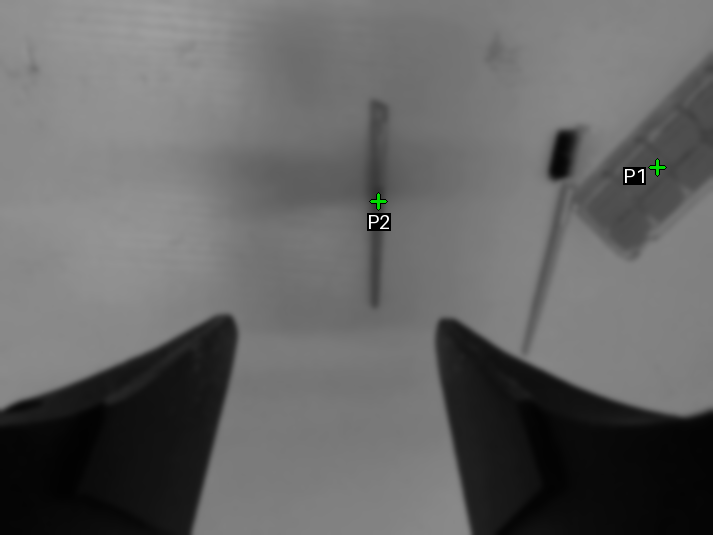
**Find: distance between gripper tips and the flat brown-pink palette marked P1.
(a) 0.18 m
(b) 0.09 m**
a

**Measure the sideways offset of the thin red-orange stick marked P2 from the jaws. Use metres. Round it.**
0.02 m right

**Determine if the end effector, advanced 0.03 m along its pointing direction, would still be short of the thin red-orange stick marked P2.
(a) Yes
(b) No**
a

